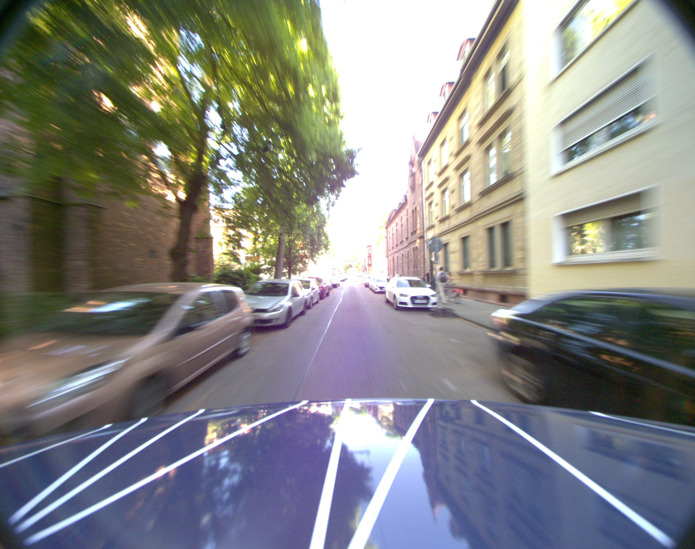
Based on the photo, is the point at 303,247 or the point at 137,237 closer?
the point at 137,237

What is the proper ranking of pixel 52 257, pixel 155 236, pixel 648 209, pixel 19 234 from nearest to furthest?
1. pixel 648 209
2. pixel 19 234
3. pixel 52 257
4. pixel 155 236

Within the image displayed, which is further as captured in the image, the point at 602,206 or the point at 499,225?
the point at 499,225

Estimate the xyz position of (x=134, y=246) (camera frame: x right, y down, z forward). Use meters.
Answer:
(-13.22, -1.87, 15.06)

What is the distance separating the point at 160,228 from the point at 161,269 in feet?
9.46

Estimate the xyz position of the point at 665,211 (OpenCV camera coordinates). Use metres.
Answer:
(6.18, -1.27, 4.76)

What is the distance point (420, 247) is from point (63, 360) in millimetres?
21280

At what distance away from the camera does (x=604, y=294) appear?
5.95 meters

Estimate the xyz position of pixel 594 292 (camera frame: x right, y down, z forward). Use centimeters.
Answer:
(622, 40, 619)

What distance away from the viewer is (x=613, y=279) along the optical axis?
5.73 m

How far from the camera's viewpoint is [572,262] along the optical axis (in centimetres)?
698

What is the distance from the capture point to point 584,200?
21.0 feet

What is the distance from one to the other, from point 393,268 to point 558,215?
30198 mm

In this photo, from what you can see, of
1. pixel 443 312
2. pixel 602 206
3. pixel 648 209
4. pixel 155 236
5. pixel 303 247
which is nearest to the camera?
pixel 648 209

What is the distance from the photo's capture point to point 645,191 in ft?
16.7

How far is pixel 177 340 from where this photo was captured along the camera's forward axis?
3.19m

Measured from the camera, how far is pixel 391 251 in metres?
38.7

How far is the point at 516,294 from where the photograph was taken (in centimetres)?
909

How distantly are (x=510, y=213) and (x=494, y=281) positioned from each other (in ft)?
9.59

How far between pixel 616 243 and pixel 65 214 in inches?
799

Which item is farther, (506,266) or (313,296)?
(313,296)

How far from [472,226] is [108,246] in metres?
19.7

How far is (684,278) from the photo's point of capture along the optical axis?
4.49m
